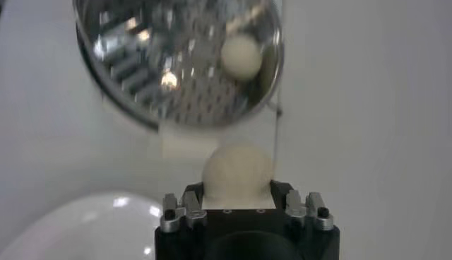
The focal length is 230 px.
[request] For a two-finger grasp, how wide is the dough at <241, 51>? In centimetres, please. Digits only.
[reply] 6.5
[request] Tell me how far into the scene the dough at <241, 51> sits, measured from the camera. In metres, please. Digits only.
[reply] 0.371
